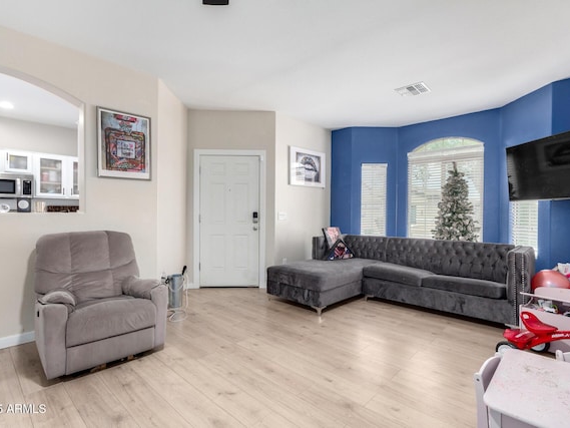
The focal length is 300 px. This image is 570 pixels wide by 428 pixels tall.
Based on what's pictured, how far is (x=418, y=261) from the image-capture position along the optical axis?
4273 millimetres

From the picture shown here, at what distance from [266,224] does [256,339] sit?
2161 mm

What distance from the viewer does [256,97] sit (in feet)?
13.9

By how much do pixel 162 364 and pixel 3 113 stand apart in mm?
5165

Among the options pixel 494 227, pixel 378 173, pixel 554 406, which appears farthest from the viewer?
pixel 378 173

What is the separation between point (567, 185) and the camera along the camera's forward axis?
3038 mm

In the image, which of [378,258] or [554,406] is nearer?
[554,406]

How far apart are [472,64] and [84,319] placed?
4256 millimetres

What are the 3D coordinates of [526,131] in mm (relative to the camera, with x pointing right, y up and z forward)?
(3184, 1082, 3858)

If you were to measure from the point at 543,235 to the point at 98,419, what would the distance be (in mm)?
4687

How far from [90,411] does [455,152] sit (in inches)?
215

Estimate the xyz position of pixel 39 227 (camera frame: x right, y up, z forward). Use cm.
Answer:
(-228, -12, 289)

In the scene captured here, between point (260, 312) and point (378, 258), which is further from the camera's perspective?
point (378, 258)

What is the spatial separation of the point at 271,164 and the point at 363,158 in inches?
72.5

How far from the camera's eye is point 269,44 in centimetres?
285

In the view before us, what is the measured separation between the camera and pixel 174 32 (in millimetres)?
2693

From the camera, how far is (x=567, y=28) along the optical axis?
2458 mm

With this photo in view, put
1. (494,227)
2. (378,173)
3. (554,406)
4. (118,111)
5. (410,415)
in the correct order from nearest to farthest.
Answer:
(554,406) < (410,415) < (118,111) < (494,227) < (378,173)

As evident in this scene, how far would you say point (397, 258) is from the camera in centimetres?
453

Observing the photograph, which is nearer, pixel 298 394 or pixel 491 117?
pixel 298 394

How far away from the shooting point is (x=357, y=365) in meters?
2.39

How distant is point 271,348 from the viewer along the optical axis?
2709 millimetres

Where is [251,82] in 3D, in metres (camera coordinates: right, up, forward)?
(-0.40, 1.62, 3.74)
